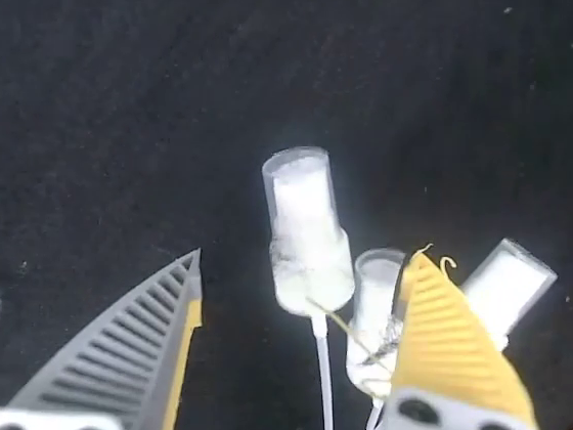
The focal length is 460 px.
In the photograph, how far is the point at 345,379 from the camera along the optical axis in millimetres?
174

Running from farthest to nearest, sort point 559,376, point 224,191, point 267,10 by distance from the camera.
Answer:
point 559,376, point 224,191, point 267,10

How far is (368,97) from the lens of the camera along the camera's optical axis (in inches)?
4.75

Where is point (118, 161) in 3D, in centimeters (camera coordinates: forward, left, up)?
(12.5, 4.6, 1.5)

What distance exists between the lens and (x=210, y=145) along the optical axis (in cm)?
12.4

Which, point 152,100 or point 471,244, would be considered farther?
point 471,244

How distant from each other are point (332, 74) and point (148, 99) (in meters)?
0.05

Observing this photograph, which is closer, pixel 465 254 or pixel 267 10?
pixel 267 10

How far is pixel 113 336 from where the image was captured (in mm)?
96

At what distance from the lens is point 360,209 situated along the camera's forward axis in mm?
137

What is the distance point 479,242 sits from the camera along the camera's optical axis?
5.74 inches

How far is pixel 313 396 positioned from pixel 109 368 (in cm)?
10.7

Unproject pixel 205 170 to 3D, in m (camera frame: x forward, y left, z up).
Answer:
(0.128, 0.023, 0.012)

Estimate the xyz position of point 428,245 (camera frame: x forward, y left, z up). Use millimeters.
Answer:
(145, -43, -9)

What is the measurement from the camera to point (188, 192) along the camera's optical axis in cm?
13.1

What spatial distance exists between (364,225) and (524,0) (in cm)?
6.9

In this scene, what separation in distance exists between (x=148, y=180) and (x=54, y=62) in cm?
3.8

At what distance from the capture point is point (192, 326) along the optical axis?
0.372ft

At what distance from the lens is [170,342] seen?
100mm

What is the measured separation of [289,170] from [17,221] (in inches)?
3.21

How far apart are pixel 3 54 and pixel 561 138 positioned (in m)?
0.15

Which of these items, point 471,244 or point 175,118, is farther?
point 471,244

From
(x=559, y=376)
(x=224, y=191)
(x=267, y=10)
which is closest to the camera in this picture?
(x=267, y=10)
